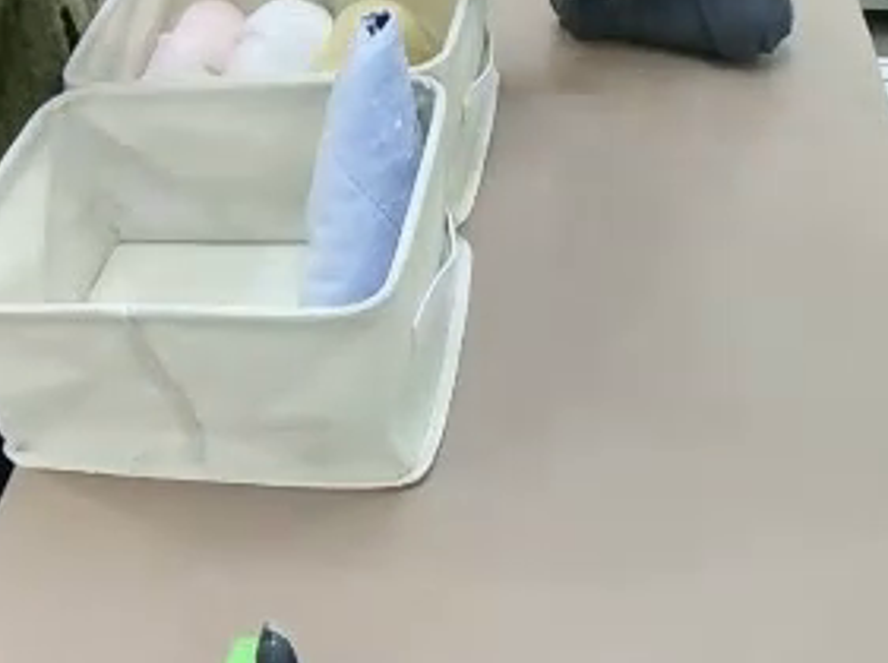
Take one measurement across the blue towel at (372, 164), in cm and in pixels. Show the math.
Actual size: about 5.5 cm
Edges: (321, 154), (414, 173)
Size in the image = sqrt((414 - 321)^2 + (173 - 154)^2) = 95 px
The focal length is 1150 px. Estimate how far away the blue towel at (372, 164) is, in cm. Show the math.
Depth = focal length * actual size / size in the image = 1150 * 5.5 / 95 = 66.6 cm
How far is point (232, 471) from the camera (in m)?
0.651
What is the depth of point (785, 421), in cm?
66.4
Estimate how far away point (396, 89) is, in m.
0.650
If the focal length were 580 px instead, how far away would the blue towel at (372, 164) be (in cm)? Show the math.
Depth = focal length * actual size / size in the image = 580 * 5.5 / 95 = 33.6 cm
